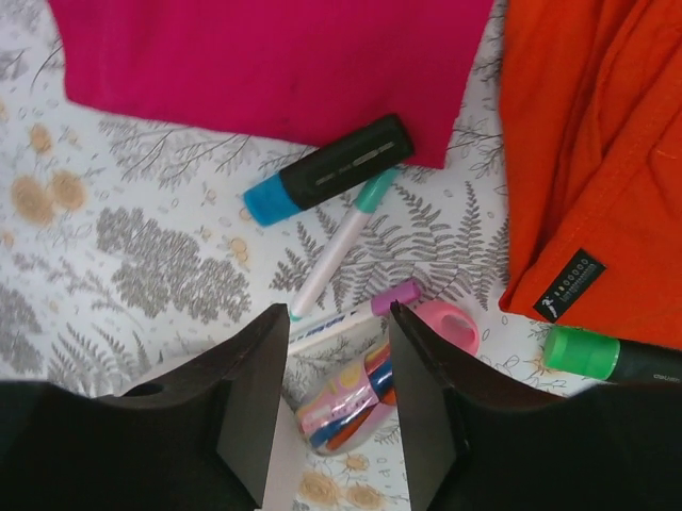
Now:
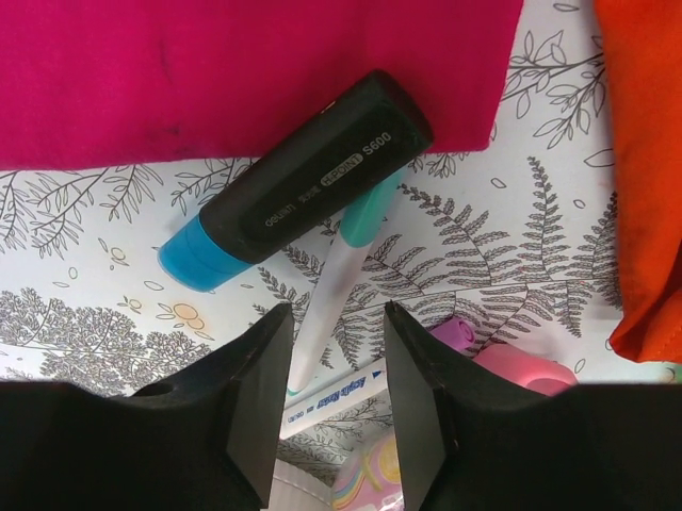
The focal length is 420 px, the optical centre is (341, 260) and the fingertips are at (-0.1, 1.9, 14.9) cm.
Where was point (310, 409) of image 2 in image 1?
[300, 337]
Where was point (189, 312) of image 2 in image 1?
[240, 246]
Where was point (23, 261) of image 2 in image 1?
[145, 188]
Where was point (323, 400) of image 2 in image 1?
[311, 331]
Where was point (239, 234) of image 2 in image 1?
[300, 186]
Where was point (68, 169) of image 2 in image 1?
[218, 130]
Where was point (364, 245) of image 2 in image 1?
[368, 213]
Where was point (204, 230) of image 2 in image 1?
[279, 181]
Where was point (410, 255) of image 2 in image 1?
[391, 230]
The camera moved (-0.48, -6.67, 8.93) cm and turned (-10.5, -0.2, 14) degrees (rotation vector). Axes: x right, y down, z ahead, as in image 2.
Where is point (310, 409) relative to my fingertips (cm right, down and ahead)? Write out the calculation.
In image 1: (300, 337)
Lens distortion: small
With the camera's turn undone = (300, 337) rotated by (10.5, 0.2, -14) degrees = (312, 267)
Parallax in y = 267 - 409 = -142 px
Pixels from centre = 267 - 260 = 7 px
Depth = (focal length × move down - pixels from centre × move ahead) / parallax = (420 × (-6.67) - 7 × 8.93) / (-142) = (-2801.4 - 62.51) / (-142) = -2863.91 / (-142) = 20.2 cm
Right of the camera = (x - centre x) × depth / focal length = (310 - 341) × 20.2 / 420 = -1.5 cm
Down from the camera = (y - centre y) × depth / focal length = (409 - 260) × 20.2 / 420 = 7.2 cm
From the fingertips = (right, down, depth) - fingertips = (-1.5, 7.2, 20.2) - (-0.1, 1.9, 14.9) = (-1.4, 5.3, 5.3) cm
Would closing now pinch that exact spot? no
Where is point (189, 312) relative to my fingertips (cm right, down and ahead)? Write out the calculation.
In image 1: (240, 246)
Lens distortion: small
With the camera's turn undone = (240, 246) rotated by (10.5, 0.2, -14) degrees = (230, 194)
Parallax in y = 194 - 312 = -118 px
Pixels from centre = 194 - 260 = -66 px
Depth = (focal length × move down - pixels from centre × move ahead) / parallax = (420 × (-6.67) - (-66) × 8.93) / (-118) = (-2801.4 - (-589.38)) / (-118) = -2212.02 / (-118) = 18.7 cm
Right of the camera = (x - centre x) × depth / focal length = (189 - 341) × 18.7 / 420 = -6.8 cm
Down from the camera = (y - centre y) × depth / focal length = (312 - 260) × 18.7 / 420 = 2.3 cm
From the fingertips = (right, down, depth) - fingertips = (-6.8, 2.3, 18.7) - (-0.1, 1.9, 14.9) = (-6.7, 0.4, 3.8) cm
Would closing now pinch that exact spot? no
